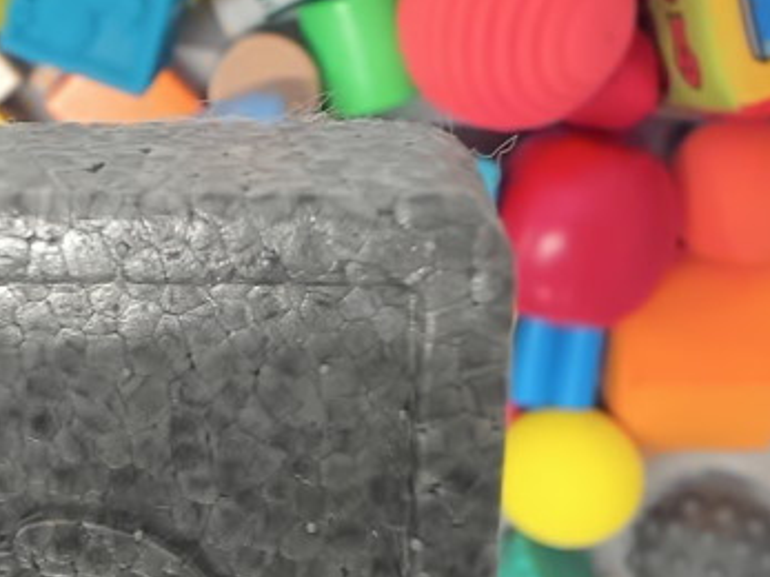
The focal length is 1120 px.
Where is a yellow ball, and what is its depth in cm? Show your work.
Location: (571, 491)
Edge pixels: (572, 411), (572, 549)
Apparent span = 549 - 411 = 138 px
Actual span ≈ 6.0 cm
Distance from the camera = focal length × actual span / apparent span = 1120 × 6.0 / 138 = 48.7 cm
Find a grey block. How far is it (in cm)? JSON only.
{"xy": [156, 387], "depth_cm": 8.3}
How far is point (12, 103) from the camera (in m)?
0.477
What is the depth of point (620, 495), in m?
0.474
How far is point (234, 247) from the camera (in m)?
0.079
